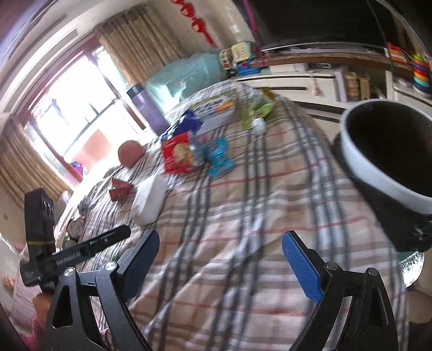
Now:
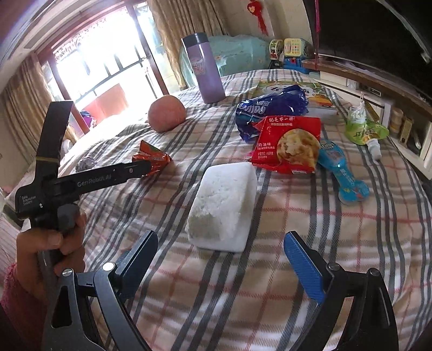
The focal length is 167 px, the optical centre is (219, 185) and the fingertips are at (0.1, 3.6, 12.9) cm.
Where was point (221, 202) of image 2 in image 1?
[142, 198]
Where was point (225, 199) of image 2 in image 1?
[143, 196]
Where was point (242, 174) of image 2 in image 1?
[152, 180]
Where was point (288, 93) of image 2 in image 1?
[182, 118]
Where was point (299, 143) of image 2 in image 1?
[184, 151]
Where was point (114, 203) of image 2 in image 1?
[104, 221]
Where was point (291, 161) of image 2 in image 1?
[181, 164]
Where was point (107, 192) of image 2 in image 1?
[100, 217]
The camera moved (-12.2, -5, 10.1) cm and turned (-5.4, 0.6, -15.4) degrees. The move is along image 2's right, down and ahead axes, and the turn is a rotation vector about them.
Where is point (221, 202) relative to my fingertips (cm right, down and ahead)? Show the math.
In image 1: (142, 198)
Lens distortion: too large to triangulate
Depth by eye ≈ 13.6 cm
Right of the camera = (x - centre x) * depth / focal length = (221 - 219) * 13.6 / 167 = 0.2 cm
Down from the camera = (y - centre y) * depth / focal length = (202 - 185) * 13.6 / 167 = 1.4 cm
From the fingertips = (right, down, depth) - fingertips = (0.2, 1.4, 13.6) - (0.1, 3.6, 12.9) = (0.1, -2.2, 0.7) cm
Between the fingers? no
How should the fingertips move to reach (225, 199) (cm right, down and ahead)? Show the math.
In image 1: (143, 196)
Lens distortion: too large to triangulate
Depth by eye ≈ 13.7 cm
Right of the camera = (x - centre x) * depth / focal length = (225 - 219) * 13.7 / 167 = 0.5 cm
Down from the camera = (y - centre y) * depth / focal length = (199 - 185) * 13.7 / 167 = 1.1 cm
From the fingertips = (right, down, depth) - fingertips = (0.5, 1.1, 13.7) - (0.1, 3.6, 12.9) = (0.4, -2.5, 0.8) cm
Between the fingers? no
